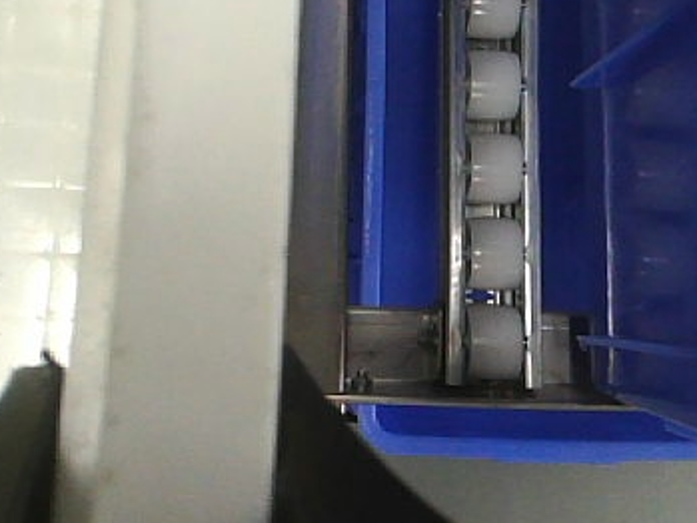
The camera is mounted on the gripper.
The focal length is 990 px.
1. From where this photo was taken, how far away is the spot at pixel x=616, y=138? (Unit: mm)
roughly 343 millimeters
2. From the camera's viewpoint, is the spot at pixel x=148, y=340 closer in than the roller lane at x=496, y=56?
yes
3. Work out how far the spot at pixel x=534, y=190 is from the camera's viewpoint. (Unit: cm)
roughly 40.6 centimeters
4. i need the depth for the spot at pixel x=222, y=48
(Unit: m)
roughly 0.090 meters
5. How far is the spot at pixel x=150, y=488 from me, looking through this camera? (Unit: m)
roughly 0.088 meters
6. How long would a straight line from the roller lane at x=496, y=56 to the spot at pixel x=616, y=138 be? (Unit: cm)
roughly 8.3 centimeters
